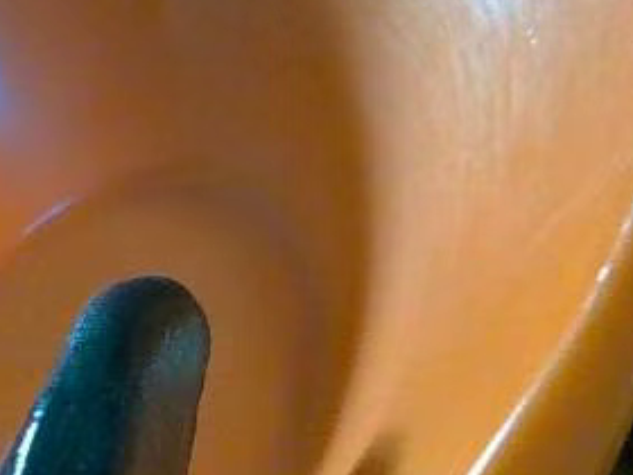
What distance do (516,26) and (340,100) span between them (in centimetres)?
4.5

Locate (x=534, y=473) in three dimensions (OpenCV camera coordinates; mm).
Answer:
(15, 16, 63)

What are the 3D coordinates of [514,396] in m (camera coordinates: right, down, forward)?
(0.014, 0.012, 0.066)

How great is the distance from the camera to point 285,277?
14.5 centimetres

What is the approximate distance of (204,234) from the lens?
0.167 metres

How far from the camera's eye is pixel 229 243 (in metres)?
0.161

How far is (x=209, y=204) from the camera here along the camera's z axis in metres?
0.170

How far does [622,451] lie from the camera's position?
0.069m

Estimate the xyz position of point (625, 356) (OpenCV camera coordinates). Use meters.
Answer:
(0.022, 0.008, 0.065)

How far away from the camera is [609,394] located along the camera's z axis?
6.5 centimetres

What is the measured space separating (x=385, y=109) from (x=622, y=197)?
0.059m

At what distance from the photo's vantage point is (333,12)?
0.444ft

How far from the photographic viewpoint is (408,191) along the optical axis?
4.55 inches

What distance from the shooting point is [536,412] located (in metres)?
0.064

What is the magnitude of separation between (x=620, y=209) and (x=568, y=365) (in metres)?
0.012

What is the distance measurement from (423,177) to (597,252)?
46 millimetres
